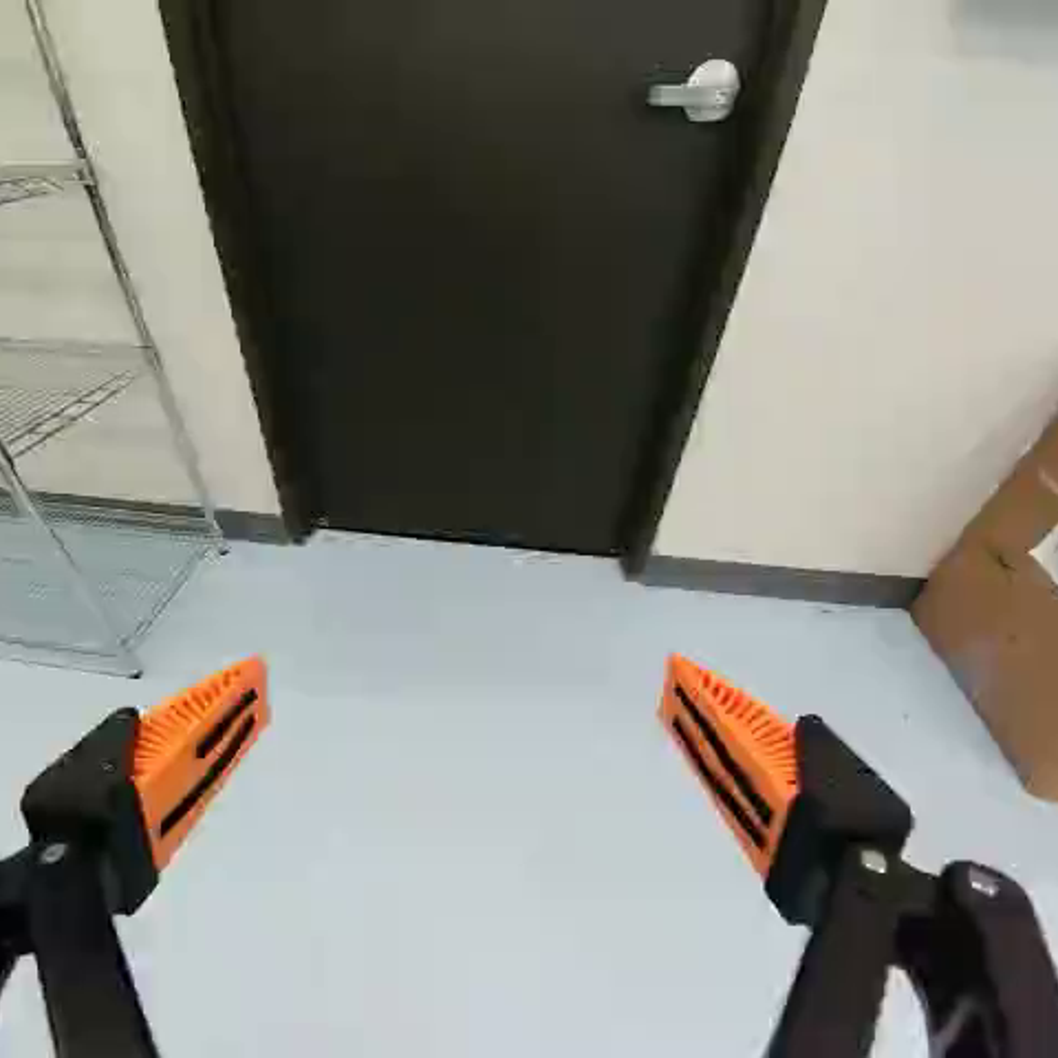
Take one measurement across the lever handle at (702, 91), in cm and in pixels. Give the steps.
Physical span ≈ 13.3 cm
Endpoints: (649, 91), (739, 91)
Apparent span = 739 - 649 = 90 px
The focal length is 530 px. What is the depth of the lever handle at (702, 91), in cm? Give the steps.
Depth = focal length · physical span / apparent span = 530 · 13.3 / 90 = 78.3 cm
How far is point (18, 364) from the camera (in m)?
1.206
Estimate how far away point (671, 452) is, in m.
1.124
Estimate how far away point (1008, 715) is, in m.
1.009
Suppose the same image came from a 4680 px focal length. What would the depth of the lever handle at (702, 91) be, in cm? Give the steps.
Depth = focal length · physical span / apparent span = 4680 · 13.3 / 90 = 691.6 cm
